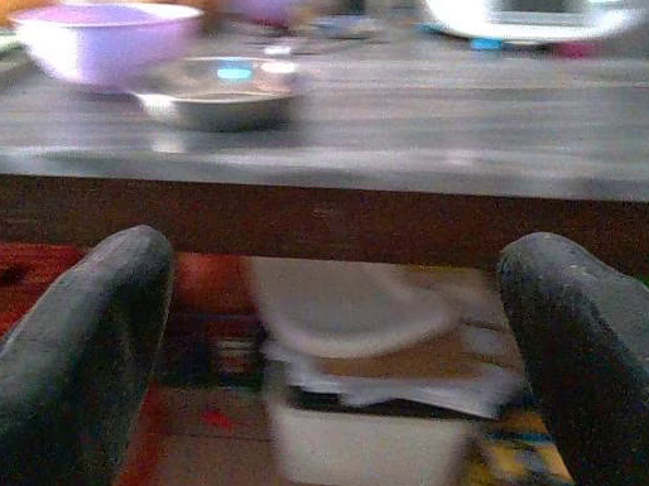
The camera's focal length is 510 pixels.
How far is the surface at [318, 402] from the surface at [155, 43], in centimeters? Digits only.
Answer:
57.7
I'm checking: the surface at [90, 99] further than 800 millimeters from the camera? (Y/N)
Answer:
N
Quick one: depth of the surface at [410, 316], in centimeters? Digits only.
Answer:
85.6
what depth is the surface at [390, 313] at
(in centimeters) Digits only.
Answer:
85.8
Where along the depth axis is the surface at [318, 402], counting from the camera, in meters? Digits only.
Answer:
0.793
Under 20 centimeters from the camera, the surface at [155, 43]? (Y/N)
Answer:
N
